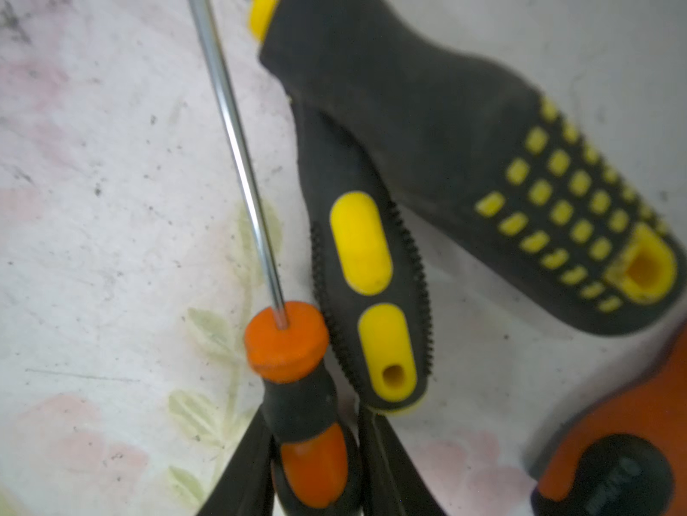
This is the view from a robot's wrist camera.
Input: Compute the norm of the vector from the desktop at (62, 224) to the orange handle at (642, 424). Round it. Don't use digits.
Output: seventeen centimetres
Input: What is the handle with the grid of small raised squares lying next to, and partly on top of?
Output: It lies next to and partly on top of another, slimmer tool handle.
Input: What's the distance from my viewpoint to the screwdriver at (286, 340)? Round it. Don't use digits.
Output: six centimetres
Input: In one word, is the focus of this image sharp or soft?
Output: Soft
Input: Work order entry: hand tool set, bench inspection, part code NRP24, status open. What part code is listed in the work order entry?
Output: NRP24
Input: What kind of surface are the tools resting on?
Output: A pale surface with a faded floral pattern
